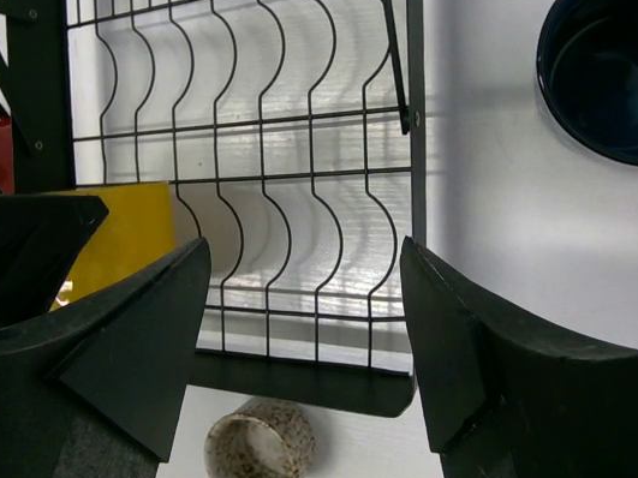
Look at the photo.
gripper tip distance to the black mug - 21.8 centimeters.
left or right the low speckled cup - Left.
